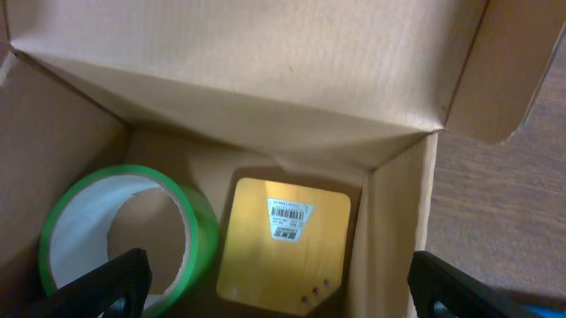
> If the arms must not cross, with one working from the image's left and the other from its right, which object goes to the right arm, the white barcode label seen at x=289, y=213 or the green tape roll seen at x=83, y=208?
The white barcode label
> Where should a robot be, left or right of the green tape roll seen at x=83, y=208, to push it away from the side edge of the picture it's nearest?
Left
